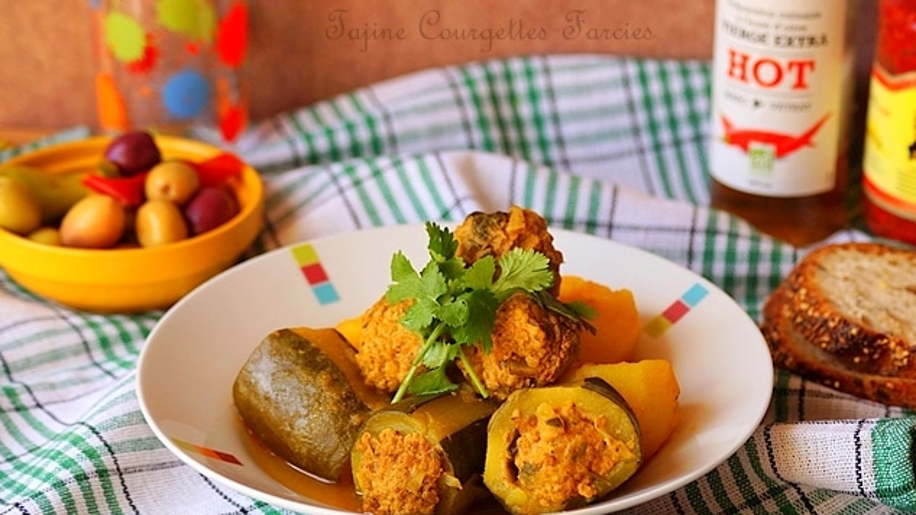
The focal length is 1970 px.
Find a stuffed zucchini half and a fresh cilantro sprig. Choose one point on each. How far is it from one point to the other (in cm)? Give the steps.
Stuffed zucchini half: pixel (560, 447), depth ≈ 61.3 cm
Fresh cilantro sprig: pixel (462, 305), depth ≈ 63.4 cm
Gap across the image ≈ 5.5 cm
Depth gap = 63.4 - 61.3 = 2.1 cm
Total distance = √(gap across the image² + depth gap²) = √(5.5² + 2.1²) = 5.9 cm
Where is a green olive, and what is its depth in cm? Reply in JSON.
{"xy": [93, 223], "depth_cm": 78.0}
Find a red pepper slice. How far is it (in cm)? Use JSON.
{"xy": [119, 187], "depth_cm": 79.8}
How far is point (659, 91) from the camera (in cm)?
90.5
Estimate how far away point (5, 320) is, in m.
0.776
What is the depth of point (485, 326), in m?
0.638
